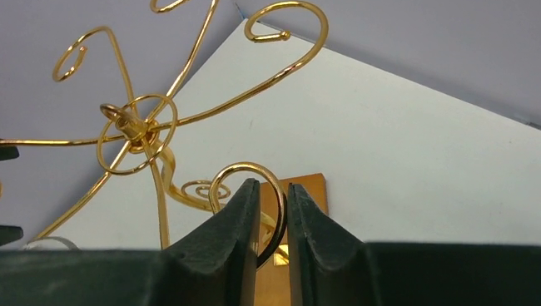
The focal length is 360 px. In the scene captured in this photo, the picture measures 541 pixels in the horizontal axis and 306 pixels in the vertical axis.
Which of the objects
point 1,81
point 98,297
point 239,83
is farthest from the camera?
point 239,83

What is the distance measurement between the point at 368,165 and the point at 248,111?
0.764 ft

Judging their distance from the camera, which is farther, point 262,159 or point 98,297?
point 262,159

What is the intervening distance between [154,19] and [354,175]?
436mm

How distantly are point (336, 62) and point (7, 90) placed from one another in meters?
0.50

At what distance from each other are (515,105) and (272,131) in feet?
1.12

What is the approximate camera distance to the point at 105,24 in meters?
0.57

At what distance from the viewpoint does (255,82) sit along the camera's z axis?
65.2cm

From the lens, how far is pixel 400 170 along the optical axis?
48.2 centimetres

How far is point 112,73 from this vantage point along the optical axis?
619mm

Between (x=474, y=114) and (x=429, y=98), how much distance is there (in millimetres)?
64

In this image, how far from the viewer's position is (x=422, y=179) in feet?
1.53

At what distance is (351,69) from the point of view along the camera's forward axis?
59.1cm

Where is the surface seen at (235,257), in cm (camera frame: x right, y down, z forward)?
(-0.7, 2.1, 7.4)

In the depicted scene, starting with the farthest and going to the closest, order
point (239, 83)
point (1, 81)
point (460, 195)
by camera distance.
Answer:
1. point (239, 83)
2. point (1, 81)
3. point (460, 195)

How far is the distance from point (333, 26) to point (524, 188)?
1.179 ft

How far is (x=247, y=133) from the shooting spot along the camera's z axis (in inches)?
23.76

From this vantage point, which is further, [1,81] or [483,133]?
[1,81]

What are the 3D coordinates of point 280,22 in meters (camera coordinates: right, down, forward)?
(0.019, -0.250, 0.687)

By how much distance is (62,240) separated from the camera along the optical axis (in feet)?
2.07

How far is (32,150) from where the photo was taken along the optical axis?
0.58 m

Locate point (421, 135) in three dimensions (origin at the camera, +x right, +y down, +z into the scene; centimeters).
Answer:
(21.0, -2.5, 49.5)

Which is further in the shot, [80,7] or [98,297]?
[80,7]
